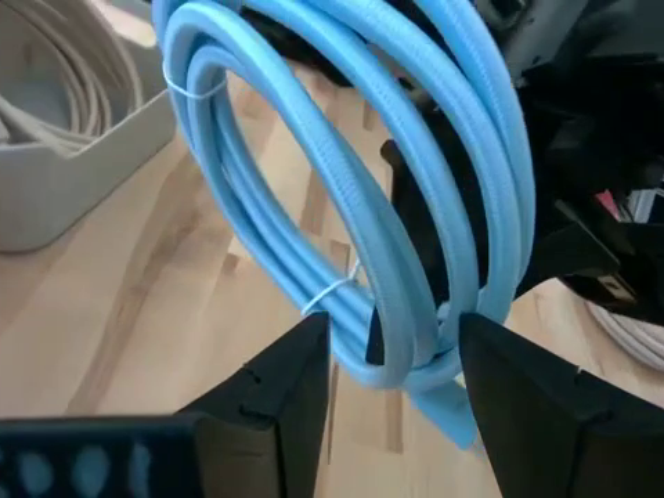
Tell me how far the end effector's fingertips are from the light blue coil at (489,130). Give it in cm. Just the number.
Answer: 5.1
